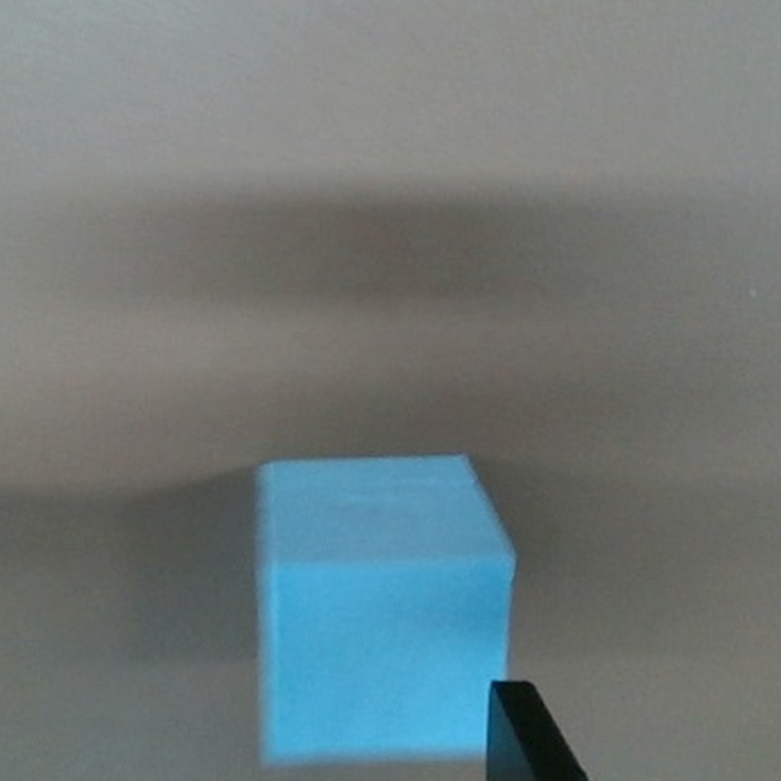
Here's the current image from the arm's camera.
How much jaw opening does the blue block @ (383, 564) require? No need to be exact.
~6 cm
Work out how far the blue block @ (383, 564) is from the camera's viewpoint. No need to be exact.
~20 cm
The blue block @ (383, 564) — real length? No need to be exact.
~8 cm
